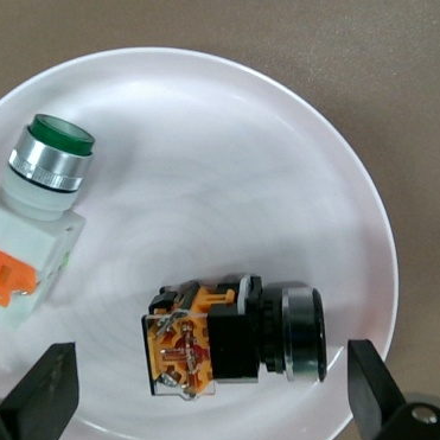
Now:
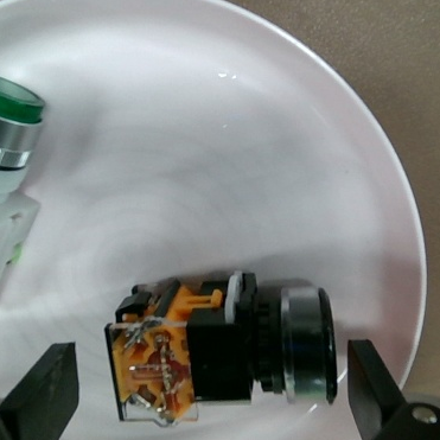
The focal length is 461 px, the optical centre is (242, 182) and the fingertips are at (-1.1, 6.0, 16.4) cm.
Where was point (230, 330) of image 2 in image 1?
[241, 320]
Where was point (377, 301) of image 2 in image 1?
[359, 293]
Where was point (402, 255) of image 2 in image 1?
[377, 253]
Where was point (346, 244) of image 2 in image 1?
[333, 248]
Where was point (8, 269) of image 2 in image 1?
[59, 273]
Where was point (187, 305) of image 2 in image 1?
[207, 301]
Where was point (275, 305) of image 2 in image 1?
[277, 302]
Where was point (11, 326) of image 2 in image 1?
[57, 319]
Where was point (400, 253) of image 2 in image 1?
[375, 251]
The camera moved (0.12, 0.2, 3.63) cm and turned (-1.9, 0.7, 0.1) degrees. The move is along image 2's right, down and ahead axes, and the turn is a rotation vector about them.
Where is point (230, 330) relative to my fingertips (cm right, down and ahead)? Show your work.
Match in image 1: (241, 320)
Lens distortion: small
Without the rotation = (241, 320) rotated by (1.9, -0.7, -0.1) degrees = (236, 304)
Disparity in y = 304 - 330 = -26 px
Pixels from centre = 304 - 182 = 122 px
Depth = (focal length × move down - pixels from centre × move ahead) / disparity = (461 × 0.2 - 122 × 3.63) / (-26) = (92.2 - 442.86) / (-26) = -350.66 / (-26) = 13.5 cm
Right of the camera = (x - centre x) × depth / focal length = (230 - 242) × 13.5 / 461 = -0.4 cm
Down from the camera = (y - centre y) × depth / focal length = (330 - 182) × 13.5 / 461 = 4.3 cm
Offset = (right, down, depth) - fingertips = (-0.4, 4.3, 13.5) - (-1.1, 6.0, 16.4) = (0.7, -1.7, -2.9) cm
Would the fingertips close on that exact spot? no
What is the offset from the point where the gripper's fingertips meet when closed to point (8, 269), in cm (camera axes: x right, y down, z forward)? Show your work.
Match in image 1: (59, 273)
Lens distortion: small
Without the rotation = (59, 273) rotated by (1.9, -0.7, -0.1) degrees = (54, 258)
Disparity in x = 54 - 8 = 46 px
Pixels from centre = 54 - 242 = -188 px
Depth = (focal length × move right - pixels from centre × move ahead) / disparity = (461 × 0.12 - (-188) × 3.63) / 46 = (55.32 - (-682.44)) / 46 = 737.76 / 46 = 16.0 cm
Right of the camera = (x - centre x) × depth / focal length = (8 - 242) × 16.0 / 461 = -8.1 cm
Down from the camera = (y - centre y) × depth / focal length = (269 - 182) × 16.0 / 461 = 3.0 cm
Offset = (right, down, depth) - fingertips = (-8.1, 3.0, 16.0) - (-1.1, 6.0, 16.4) = (-7.0, -3.0, -0.4) cm
Would the fingertips close on that exact spot? no
